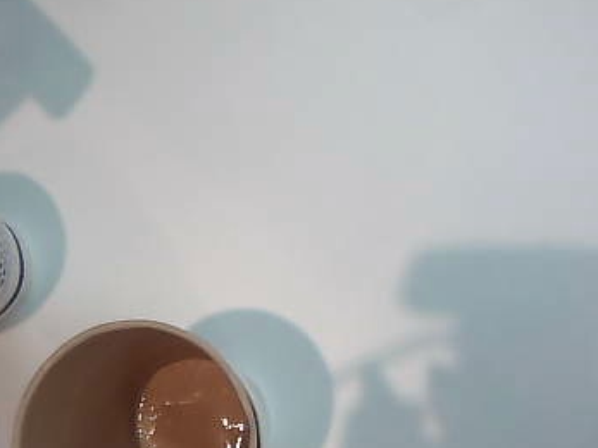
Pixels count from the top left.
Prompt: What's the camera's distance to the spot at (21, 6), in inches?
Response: approximately 15.2 inches

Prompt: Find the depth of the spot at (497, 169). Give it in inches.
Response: approximately 13.7 inches

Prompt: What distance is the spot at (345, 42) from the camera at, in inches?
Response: approximately 14.4 inches

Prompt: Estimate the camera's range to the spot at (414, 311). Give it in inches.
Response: approximately 13.4 inches

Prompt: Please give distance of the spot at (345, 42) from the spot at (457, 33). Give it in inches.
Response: approximately 1.9 inches

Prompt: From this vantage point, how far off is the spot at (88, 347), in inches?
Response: approximately 9.7 inches

